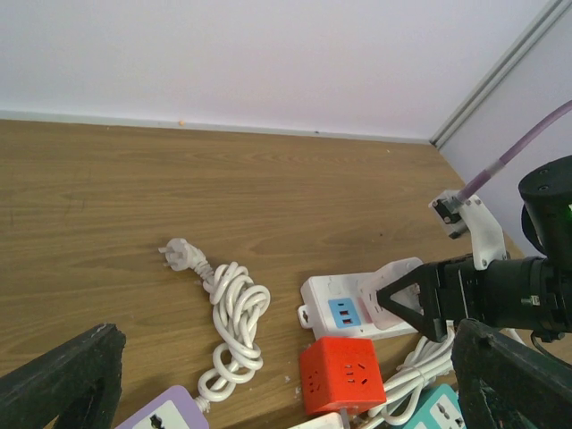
### Confirm or deny: the red cube socket is wider than 4 cm.
Yes

